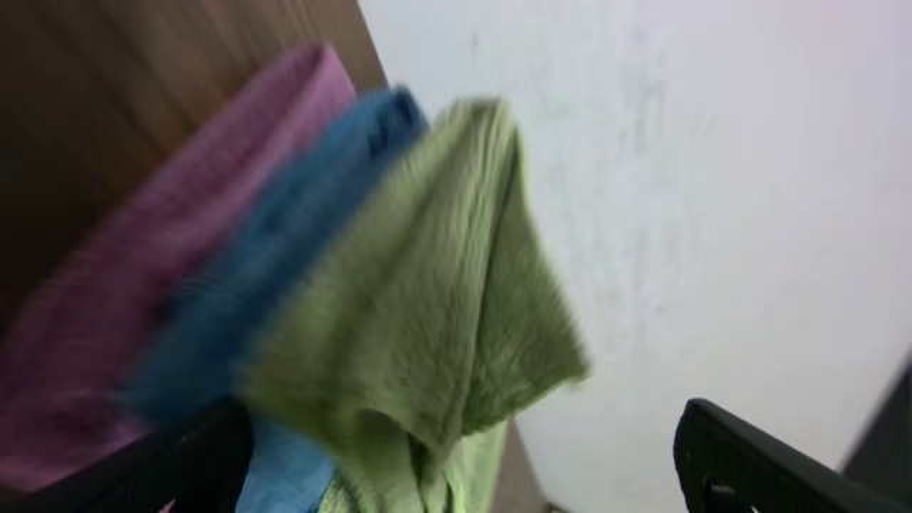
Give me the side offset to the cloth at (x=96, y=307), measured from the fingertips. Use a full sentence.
The lateral move that lines the hand up with the cloth at (x=96, y=307) is 0.096 meters left.
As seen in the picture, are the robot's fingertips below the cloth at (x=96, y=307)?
Yes.
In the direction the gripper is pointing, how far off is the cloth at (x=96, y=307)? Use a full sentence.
The approach-axis offset between the TCP and the cloth at (x=96, y=307) is 0.033 meters.
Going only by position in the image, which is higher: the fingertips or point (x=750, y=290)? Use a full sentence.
Point (x=750, y=290) is higher in the image.
